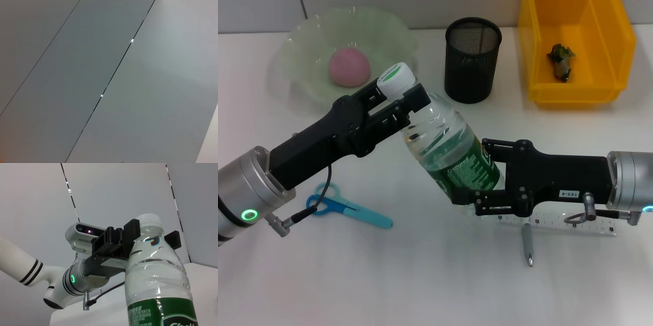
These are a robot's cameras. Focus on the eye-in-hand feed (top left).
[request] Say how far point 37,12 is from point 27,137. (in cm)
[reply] 32.1 cm
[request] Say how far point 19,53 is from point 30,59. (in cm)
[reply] 3.6 cm
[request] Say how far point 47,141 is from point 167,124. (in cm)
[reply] 40.7 cm
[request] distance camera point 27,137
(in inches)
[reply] 23.6 in
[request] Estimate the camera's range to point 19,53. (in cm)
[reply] 48.6 cm
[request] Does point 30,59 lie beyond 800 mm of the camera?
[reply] no
